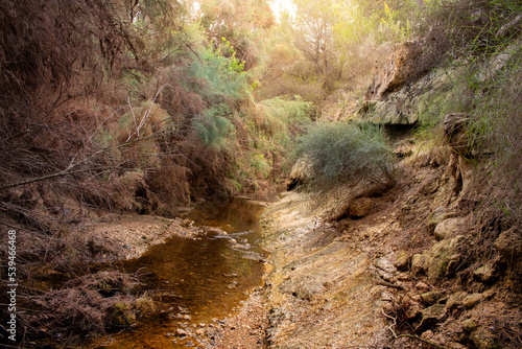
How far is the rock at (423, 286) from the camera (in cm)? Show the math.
Edges: (415, 287), (429, 287)
True size: about 13.9 cm
Size in pixels = 429 - 415 = 14 px
Focal length: about 330 px
Distance from the camera = focal length * true size / size in pixels = 330 * 13.9 / 14 = 327.6 cm
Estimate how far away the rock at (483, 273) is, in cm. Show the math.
Edges: (473, 273), (496, 273)
True size: about 18.5 cm
Size in pixels = 496 - 473 = 23 px
Distance from the camera = focal length * true size / size in pixels = 330 * 18.5 / 23 = 265.4 cm
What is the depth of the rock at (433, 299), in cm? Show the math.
Edges: (421, 301), (442, 292)
True size: about 20.0 cm
Size in pixels = sqrt((442 - 421)^2 + (301 - 292)^2) = 23 px
Distance from the camera = focal length * true size / size in pixels = 330 * 20.0 / 23 = 287.0 cm
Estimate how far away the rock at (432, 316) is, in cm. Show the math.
Edges: (415, 330), (446, 309)
True size: about 30.1 cm
Size in pixels = sqrt((446 - 415)^2 + (330 - 309)^2) = 37 px
Distance from the camera = focal length * true size / size in pixels = 330 * 30.1 / 37 = 268.5 cm
